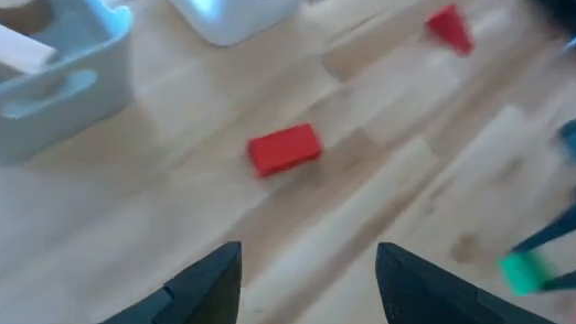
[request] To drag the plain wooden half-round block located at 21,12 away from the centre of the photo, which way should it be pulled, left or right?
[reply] left
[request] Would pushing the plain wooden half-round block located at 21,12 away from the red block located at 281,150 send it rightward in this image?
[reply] no
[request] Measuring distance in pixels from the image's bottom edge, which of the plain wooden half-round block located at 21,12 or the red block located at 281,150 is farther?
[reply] the plain wooden half-round block
